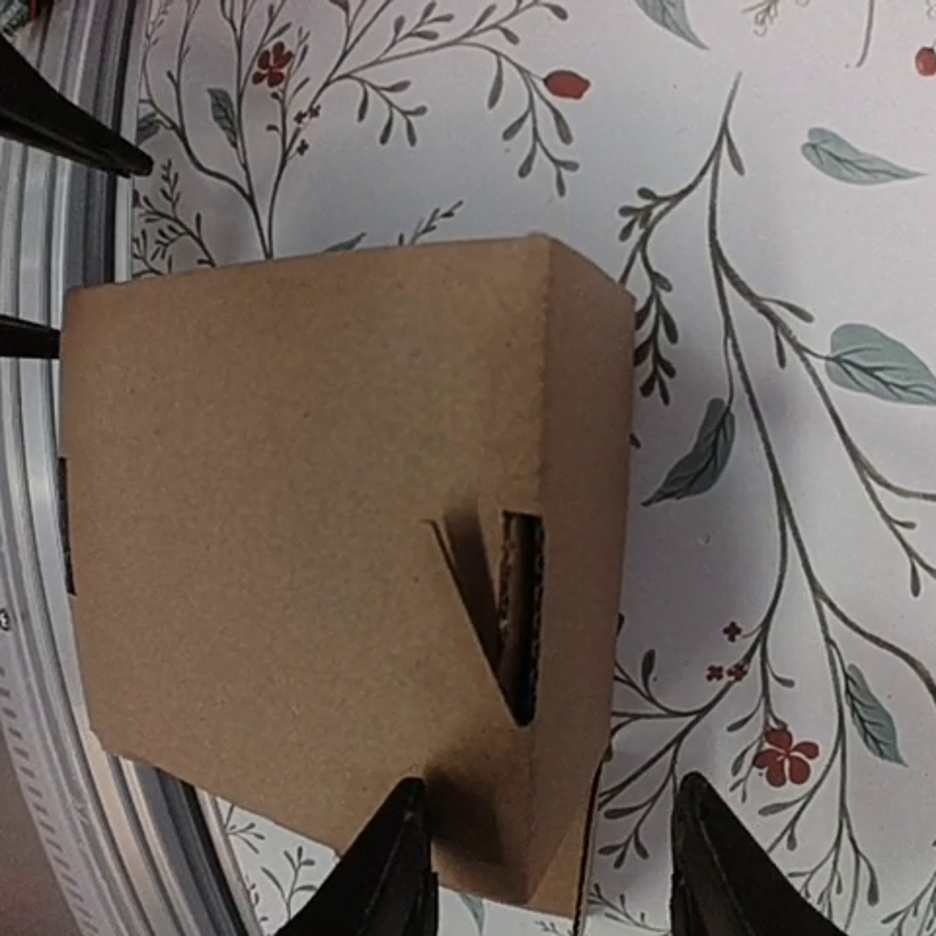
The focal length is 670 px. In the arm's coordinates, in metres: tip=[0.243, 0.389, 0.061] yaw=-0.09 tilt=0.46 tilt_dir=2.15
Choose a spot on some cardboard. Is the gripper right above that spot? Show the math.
Cardboard: pixel (348, 463)
Going straight down, the gripper lands at: (551, 807)
Offset right in the picture ≈ -0.027 m
Offset up in the picture ≈ 0.054 m
Picture right, in the arm's axes = (cos(yaw), sin(yaw)) = (cos(-0.09), sin(-0.09)) = (0.996, -0.090)
Picture up, in the arm's axes = (-sin(yaw), cos(yaw)) = (0.090, 0.996)
Move = offset right × picture right + offset up × picture up = -0.027 × (0.996, -0.090) + 0.054 × (0.090, 0.996) = (-0.022, 0.056) m
Goal = tip + move = (0.243, 0.389) + (-0.022, 0.056) = (0.221, 0.445) m
Distance to move = √((-0.022)² + 0.056²) = 0.060 m
Lined up (within 0.02 m)? 0.060 ≥ 0.02, so no
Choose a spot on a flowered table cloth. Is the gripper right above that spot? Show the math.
Flowered table cloth: pixel (880, 215)
Going straight down, the gripper lands at: (551, 807)
Offset right in the picture ≈ 0.058 m
Offset up in the picture ≈ 0.101 m
Picture right, in the arm's axes = (cos(yaw), sin(yaw)) = (cos(-0.09), sin(-0.09)) = (0.996, -0.090)
Picture up, in the arm's axes = (-sin(yaw), cos(yaw)) = (0.090, 0.996)
Move = offset right × picture right + offset up × picture up = 0.058 × (0.996, -0.090) + 0.101 × (0.090, 0.996) = (0.067, 0.095) m
Goal = tip + move = (0.243, 0.389) + (0.067, 0.095) = (0.310, 0.484) m
Distance to move = √(0.067² + 0.095²) = 0.116 m
Lined up (within 0.02 m)? 0.116 ≥ 0.02, so no
